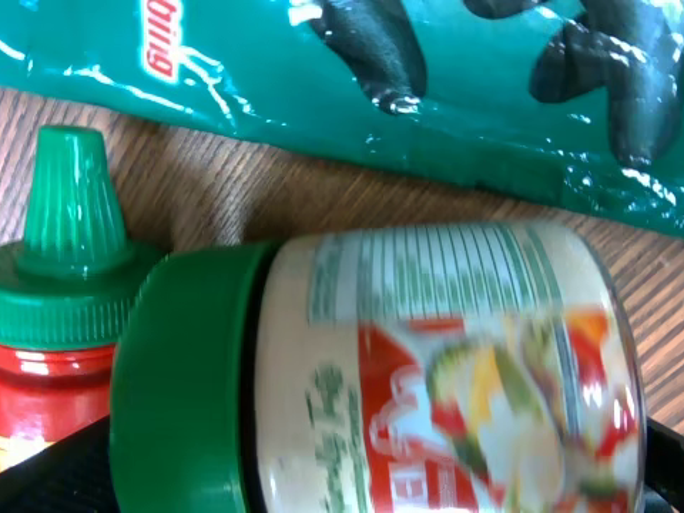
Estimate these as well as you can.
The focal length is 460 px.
Query: Estimate the distance that separates the red bottle @ (26, 355) and the point at (647, 337).
[1] 89 millimetres [2] 156 millimetres
Result: 2
Query: Looking at this photo, what's the depth of the jar @ (425, 378)?
[1] 7 millimetres [2] 14 millimetres [3] 65 millimetres [4] 30 millimetres
Result: 3
Query: Need the farther of the red bottle @ (26, 355) and the point at (659, 395) from the camera.
[1] the red bottle @ (26, 355) [2] the point at (659, 395)
Result: 2
Query: Measure the point at (74, 207) to the jar @ (425, 378), straight line.
[1] 50 millimetres [2] 83 millimetres
Result: 2
